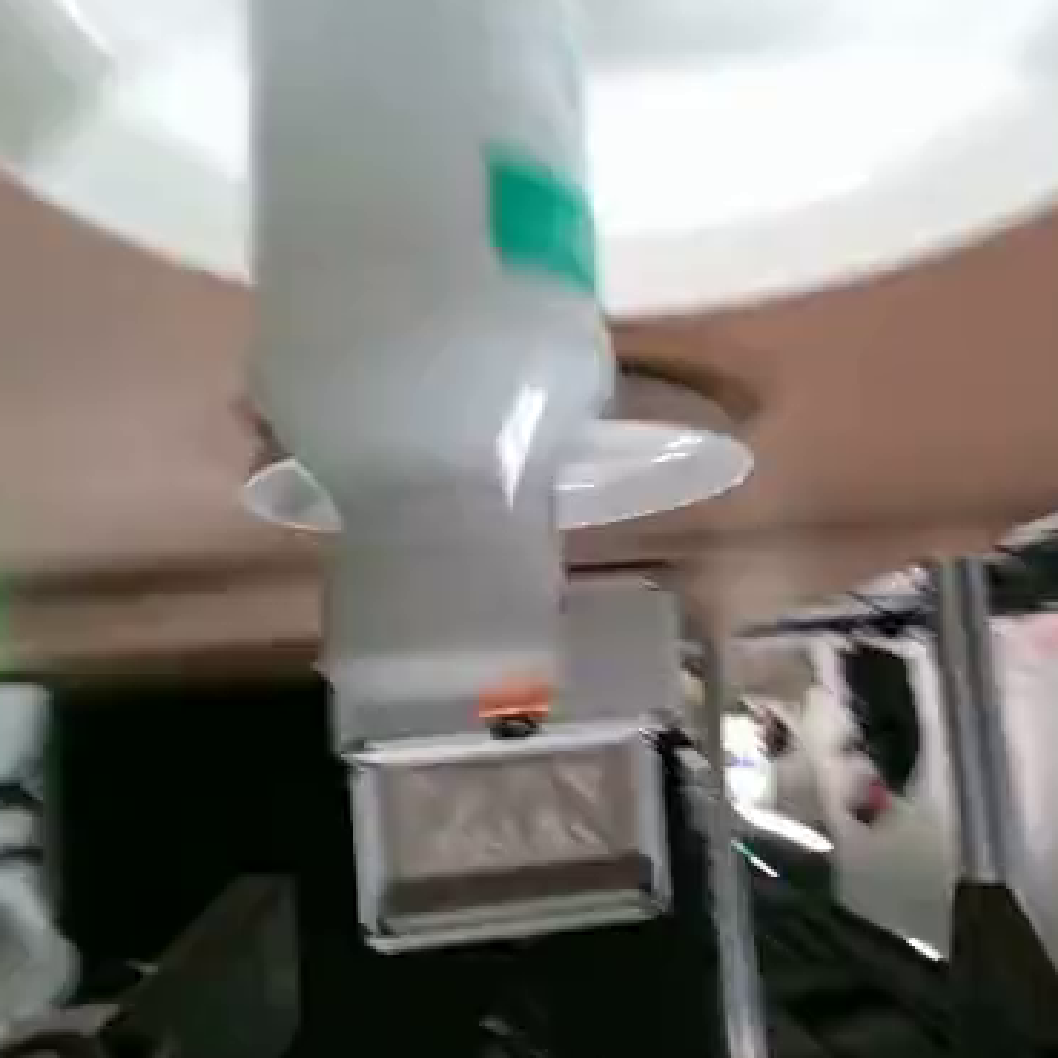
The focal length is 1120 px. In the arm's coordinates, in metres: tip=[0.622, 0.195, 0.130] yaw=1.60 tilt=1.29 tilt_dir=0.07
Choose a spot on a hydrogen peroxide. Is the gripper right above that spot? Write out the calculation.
Hydrogen peroxide: at (417, 296)
Going straight down, the gripper lands at: (537, 44)
Offset right in the picture ≈ -0.014 m
Offset up in the picture ≈ 0.037 m (measured in the arm's xy plane; from this camera angle, the point appears below the landing spot)
Picture right, in the arm's axes = (cos(yaw), sin(yaw)) = (cos(1.60), sin(1.60)) = (-0.029, 1.000)
Picture up, in the arm's axes = (-sin(yaw), cos(yaw)) = (-1.000, -0.029)
Move = offset right × picture right + offset up × picture up = -0.014 × (-0.029, 1.000) + 0.037 × (-1.000, -0.029) = (-0.037, -0.015) m
Target = tip + move = (0.622, 0.195) + (-0.037, -0.015) = (0.585, 0.180) m
Distance to move = √((-0.037)² + (-0.015)²) = 0.040 m
Lined up (within 0.02 m)? 0.040 ≥ 0.02, so no
